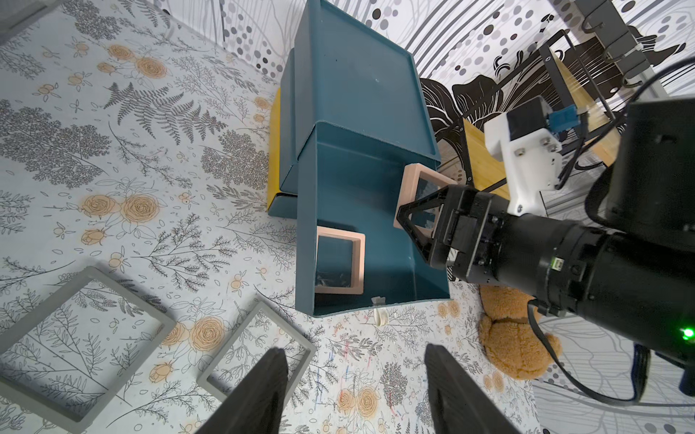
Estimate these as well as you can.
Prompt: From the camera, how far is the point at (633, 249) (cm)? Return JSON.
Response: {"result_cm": 14.6}

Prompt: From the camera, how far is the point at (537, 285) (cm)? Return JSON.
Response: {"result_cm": 17.2}

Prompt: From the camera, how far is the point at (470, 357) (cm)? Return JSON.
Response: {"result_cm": 53.9}

